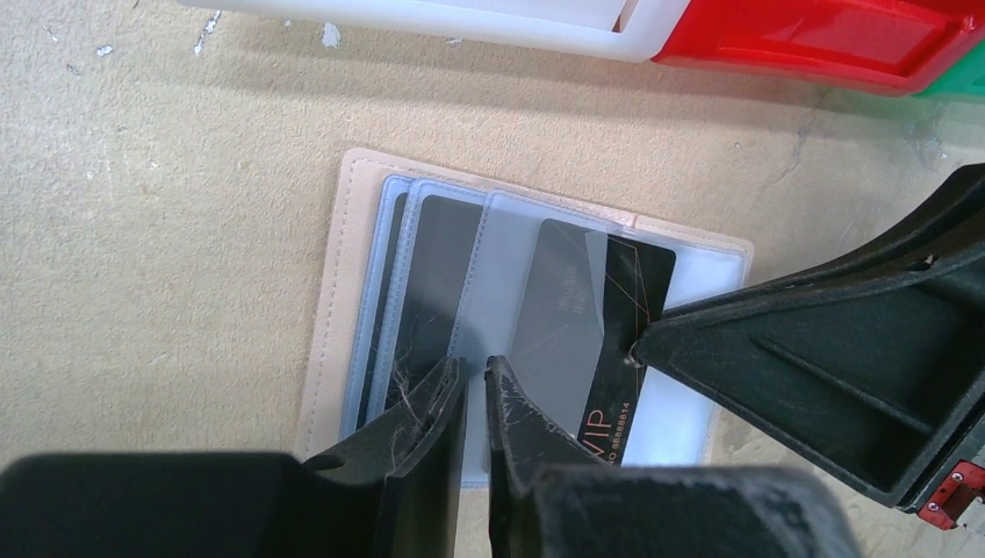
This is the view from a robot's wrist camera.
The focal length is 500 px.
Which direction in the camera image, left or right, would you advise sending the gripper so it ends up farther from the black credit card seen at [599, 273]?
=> Left
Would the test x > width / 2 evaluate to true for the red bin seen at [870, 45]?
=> Yes
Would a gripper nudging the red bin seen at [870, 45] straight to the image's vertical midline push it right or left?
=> Left
